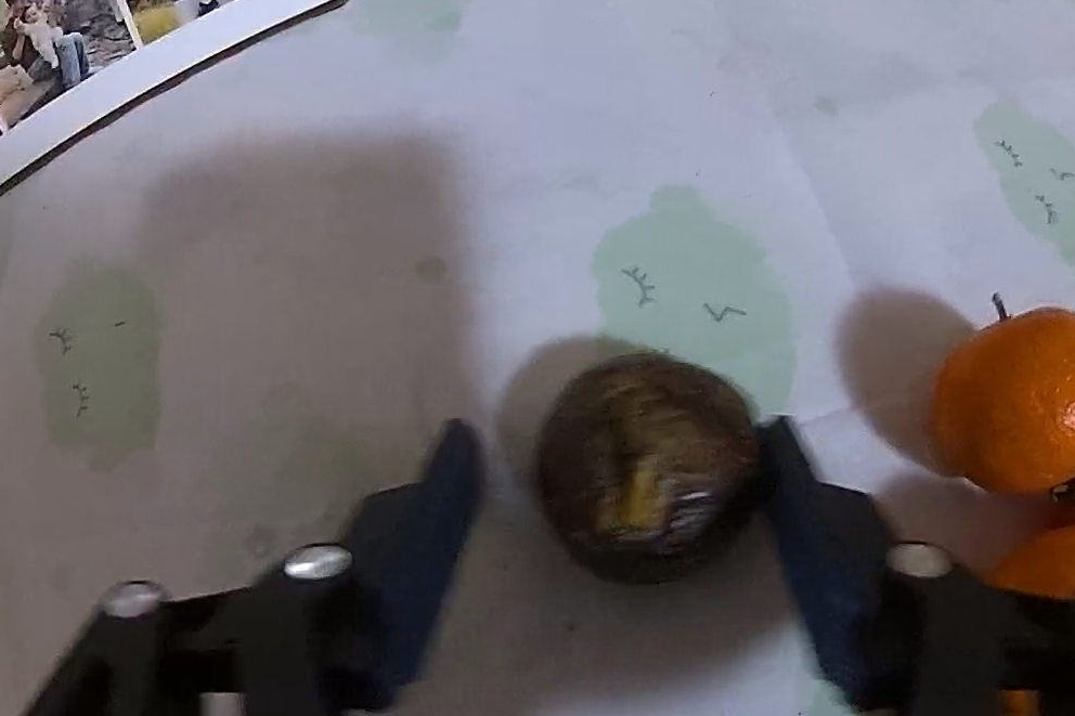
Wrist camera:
**Check whether the width of the dark brown fruit at x=646, y=458 is under 2 centimeters.**
Nope.

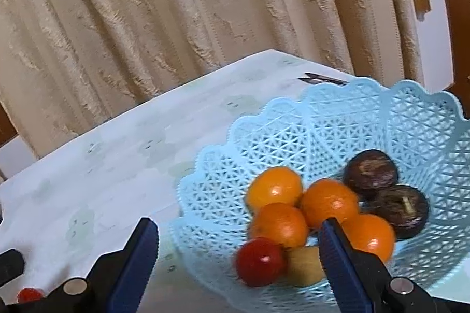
**Check whether the width of the small red tomato at x=260, y=263 is under 7 centimeters.**
Yep.

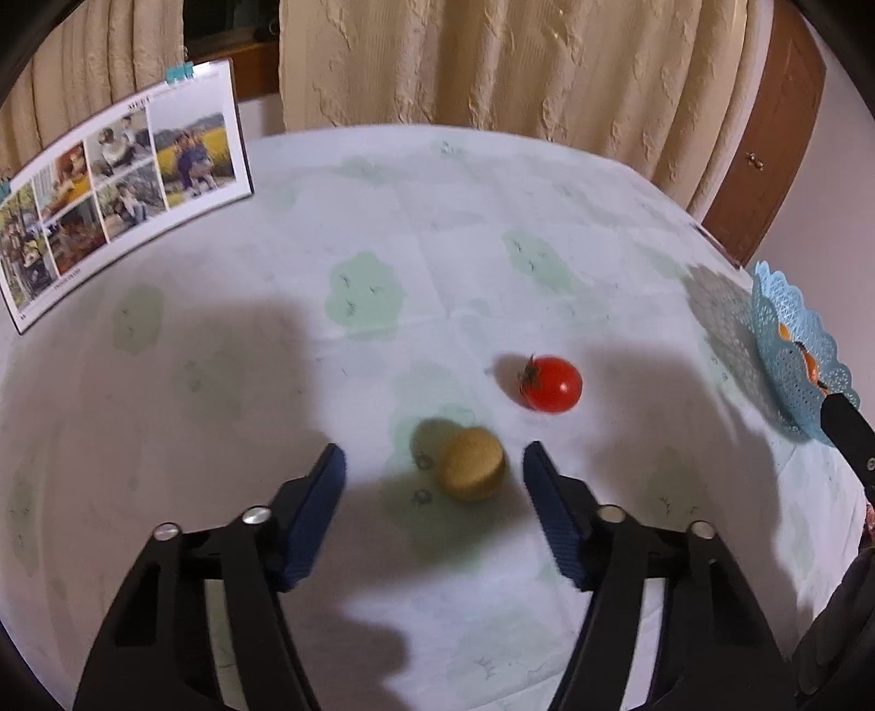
**Check whether the width of the round yellow-brown fruit at x=472, y=467 is under 1.1 centimeters.**
Nope.

